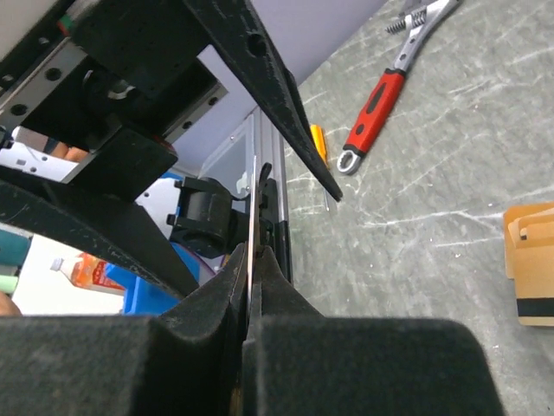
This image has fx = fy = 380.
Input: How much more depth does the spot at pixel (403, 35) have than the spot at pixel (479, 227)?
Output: Roughly 15.0 cm.
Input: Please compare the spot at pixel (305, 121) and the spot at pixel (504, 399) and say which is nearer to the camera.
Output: The spot at pixel (305, 121).
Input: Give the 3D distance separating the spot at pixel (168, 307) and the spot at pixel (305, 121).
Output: Roughly 50.1 cm.
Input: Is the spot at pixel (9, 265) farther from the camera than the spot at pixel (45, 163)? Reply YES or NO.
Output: YES.
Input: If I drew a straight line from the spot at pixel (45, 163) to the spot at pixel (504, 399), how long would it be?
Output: Roughly 46.7 cm.
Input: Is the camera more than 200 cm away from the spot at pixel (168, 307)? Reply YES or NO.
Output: NO.
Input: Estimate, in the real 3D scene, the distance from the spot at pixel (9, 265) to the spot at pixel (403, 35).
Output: Roughly 272.3 cm.
